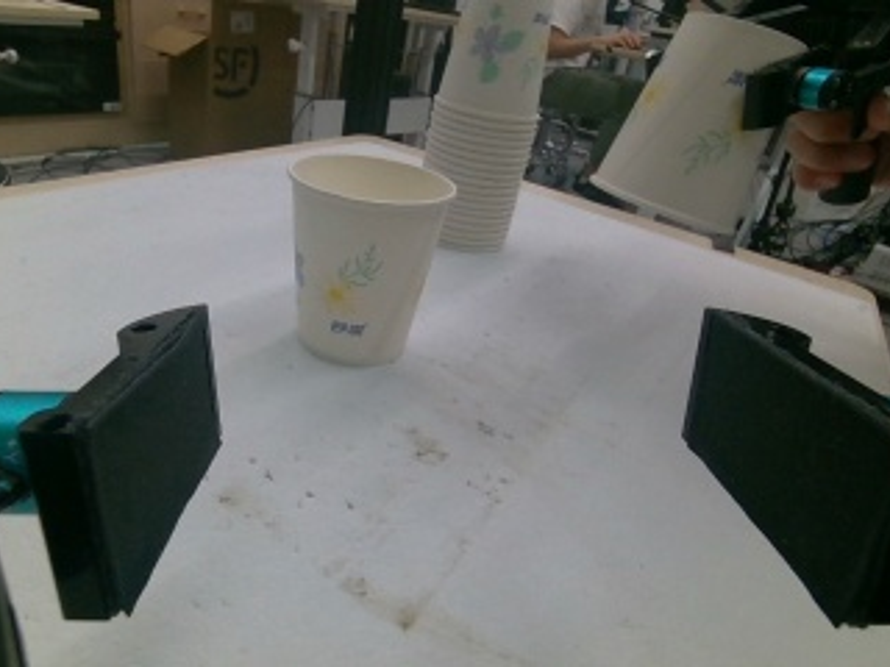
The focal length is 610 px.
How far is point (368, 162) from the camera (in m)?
0.290
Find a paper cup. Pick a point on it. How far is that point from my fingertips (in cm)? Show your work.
Where the fingertips would meet: pixel (449, 373), depth ~ 11.4 cm
Paper cup: pixel (677, 168), depth ~ 26.4 cm
Forward = object depth - fingertip depth = 26.4 - 11.4 = 15.0 cm
Right of the fingertips ~ 11.3 cm
Down from the fingertips ~ -8.0 cm
Distance = sqrt(forward**2 + right**2 + down**2) = sqrt(15.0**2 + 11.3**2 + (-8.0)**2) = 20.4 cm
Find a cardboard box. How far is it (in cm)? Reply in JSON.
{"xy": [223, 45], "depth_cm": 232.3}
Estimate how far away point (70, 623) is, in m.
0.153
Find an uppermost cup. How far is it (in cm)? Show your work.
Location: (493, 73)
Edges: (454, 47), (542, 59)
Size in the image = sqrt((542 - 454)**2 + (59 - 47)**2) = 89 px
Actual size ~ 5.6 cm
Depth = focal length * actual size / size in the image = 610 * 5.6 / 89 = 38.4 cm
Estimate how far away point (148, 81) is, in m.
2.591
